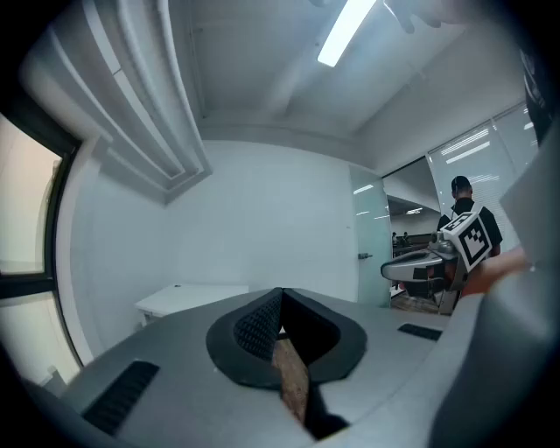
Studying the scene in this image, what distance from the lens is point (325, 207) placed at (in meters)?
1.716

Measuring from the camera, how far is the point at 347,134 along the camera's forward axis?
230.0 cm

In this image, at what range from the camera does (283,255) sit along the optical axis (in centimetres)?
148.5

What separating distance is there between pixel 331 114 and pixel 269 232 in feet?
8.154

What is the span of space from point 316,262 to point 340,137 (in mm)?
2414

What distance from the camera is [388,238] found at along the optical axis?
188.2 centimetres

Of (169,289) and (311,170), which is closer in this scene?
(169,289)

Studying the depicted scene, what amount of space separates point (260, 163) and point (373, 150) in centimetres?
255.5

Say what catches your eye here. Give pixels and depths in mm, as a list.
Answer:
- table (187, 297): 834 mm

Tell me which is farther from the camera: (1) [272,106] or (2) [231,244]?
(1) [272,106]

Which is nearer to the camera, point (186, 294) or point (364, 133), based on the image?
point (186, 294)

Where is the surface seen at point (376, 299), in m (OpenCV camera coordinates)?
(1.539, 1.226, 1.669)

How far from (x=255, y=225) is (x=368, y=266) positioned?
1.745 m

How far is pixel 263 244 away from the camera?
1.452m

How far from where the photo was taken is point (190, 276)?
1209 millimetres

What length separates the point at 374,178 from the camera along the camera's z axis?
2038 mm

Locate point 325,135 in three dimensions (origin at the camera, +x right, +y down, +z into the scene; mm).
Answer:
(831, -1649, 2134)

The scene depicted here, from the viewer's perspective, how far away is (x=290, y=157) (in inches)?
67.68
